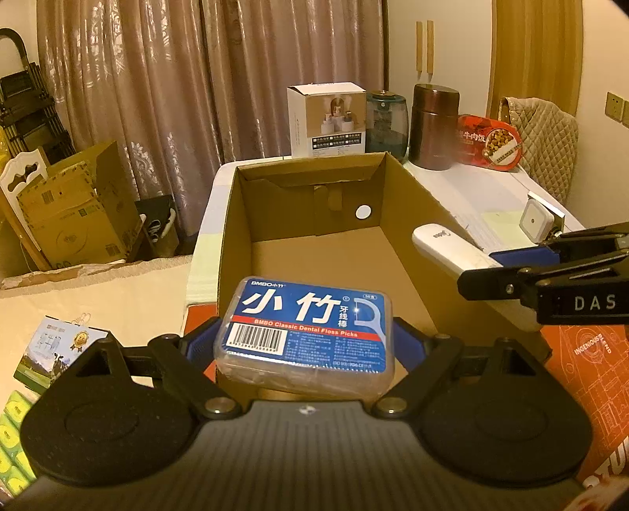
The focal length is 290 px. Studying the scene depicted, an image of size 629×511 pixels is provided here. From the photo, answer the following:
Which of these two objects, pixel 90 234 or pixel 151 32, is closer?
pixel 90 234

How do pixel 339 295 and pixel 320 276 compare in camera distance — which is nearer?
pixel 339 295

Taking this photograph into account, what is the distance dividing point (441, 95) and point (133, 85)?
1.42 meters

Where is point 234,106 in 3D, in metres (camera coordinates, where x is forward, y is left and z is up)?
(1.274, 0.350, 0.690)

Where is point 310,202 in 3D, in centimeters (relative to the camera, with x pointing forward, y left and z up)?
(41.4, -0.5, 6.6)

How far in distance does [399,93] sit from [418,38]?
0.36 meters

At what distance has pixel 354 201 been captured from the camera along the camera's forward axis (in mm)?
423

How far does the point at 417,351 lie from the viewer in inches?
4.07

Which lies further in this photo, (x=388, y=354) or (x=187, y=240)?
(x=187, y=240)

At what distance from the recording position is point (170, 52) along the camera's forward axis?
1078 millimetres

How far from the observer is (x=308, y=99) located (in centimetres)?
49.7

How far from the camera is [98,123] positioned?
1197mm

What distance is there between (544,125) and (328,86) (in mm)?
711

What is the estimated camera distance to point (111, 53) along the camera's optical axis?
980 millimetres

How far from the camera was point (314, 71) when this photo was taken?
1266 mm

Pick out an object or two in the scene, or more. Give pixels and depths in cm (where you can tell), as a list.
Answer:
- blue floss pick box [305, 328]: 12.9 cm
- open cardboard box [236, 220]
- remote [452, 252]: 17.8 cm

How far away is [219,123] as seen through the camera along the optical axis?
135.7 centimetres

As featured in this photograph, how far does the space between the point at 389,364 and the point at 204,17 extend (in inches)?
58.87
